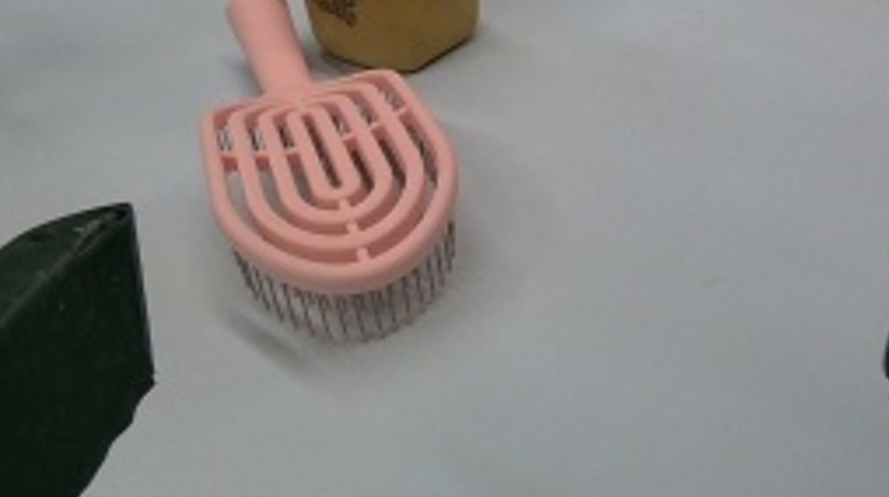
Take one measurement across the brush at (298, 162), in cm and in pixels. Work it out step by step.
Real size ≈ 7.6 cm
Edge pixels: (204, 162), (453, 162)
Apparent size = 453 - 204 = 249 px
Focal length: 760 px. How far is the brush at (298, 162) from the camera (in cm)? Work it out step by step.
Depth = focal length · real size / apparent size = 760 · 7.6 / 249 = 23.2 cm
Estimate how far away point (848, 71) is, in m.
0.292
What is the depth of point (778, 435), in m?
0.172
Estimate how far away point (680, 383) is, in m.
0.187
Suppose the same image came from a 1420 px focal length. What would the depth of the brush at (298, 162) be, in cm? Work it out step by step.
Depth = focal length · real size / apparent size = 1420 · 7.6 / 249 = 43.3 cm
